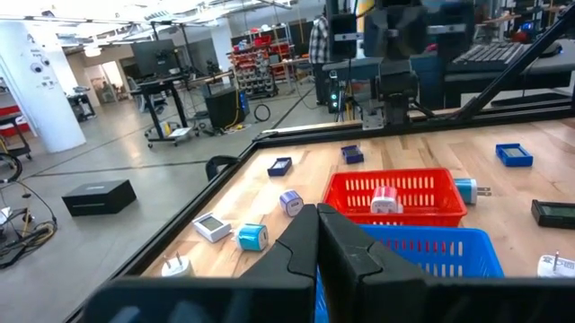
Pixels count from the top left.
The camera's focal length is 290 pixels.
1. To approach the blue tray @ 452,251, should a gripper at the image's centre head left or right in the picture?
right
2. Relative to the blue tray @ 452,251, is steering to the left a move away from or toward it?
away from
